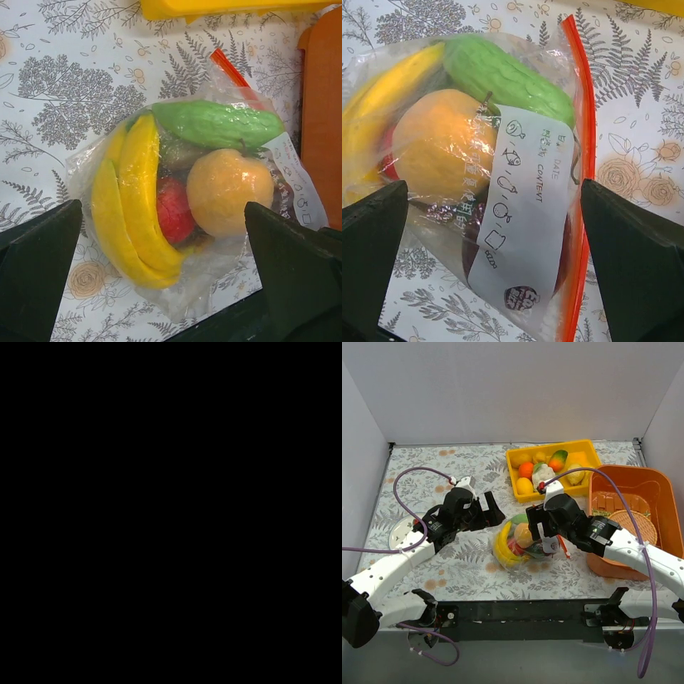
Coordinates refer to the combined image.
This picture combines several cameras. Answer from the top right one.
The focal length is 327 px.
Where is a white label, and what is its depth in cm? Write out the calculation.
Pixel: (494, 217)
Edge pixels: (505, 313), (541, 114)
Size in the image = √((541 - 505)² + (313 - 114)²) = 202 px
True size ≈ 12.5 cm
Depth = focal length · true size / size in the image = 327 · 12.5 / 202 = 20.2 cm
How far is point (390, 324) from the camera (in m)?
0.322
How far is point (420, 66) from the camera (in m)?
0.266
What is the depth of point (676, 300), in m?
0.071
